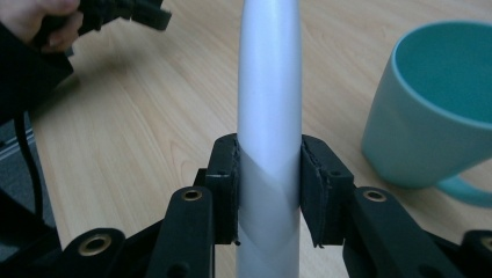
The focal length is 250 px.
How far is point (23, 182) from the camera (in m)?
1.077
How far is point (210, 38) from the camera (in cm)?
34.8
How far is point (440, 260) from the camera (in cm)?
4.9
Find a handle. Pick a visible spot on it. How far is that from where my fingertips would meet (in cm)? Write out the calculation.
Where the fingertips would meet: pixel (265, 158), depth: about 11.2 cm
Handle: pixel (474, 196), depth: about 16.7 cm
Ahead = object depth - fingertip depth = 16.7 - 11.2 = 5.5 cm
Right of the fingertips: about 14.4 cm
Down from the fingertips: about 3.0 cm
Distance = sqrt(ahead^2 + right^2 + down^2) = sqrt(5.5^2 + 14.4^2 + 3.0^2) = 15.7 cm
